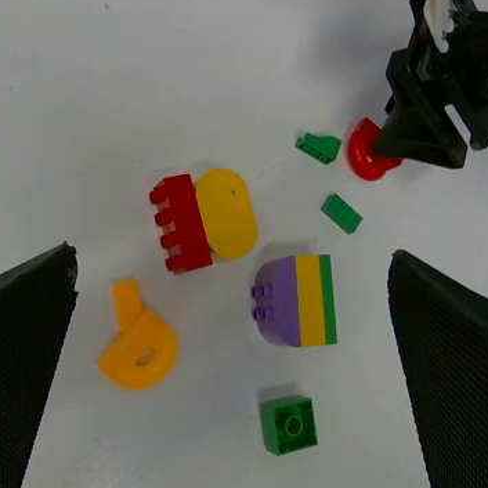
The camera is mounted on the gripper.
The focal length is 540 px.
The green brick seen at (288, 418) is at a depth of 36.6 centimetres.
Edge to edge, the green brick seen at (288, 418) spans 3.6 centimetres.
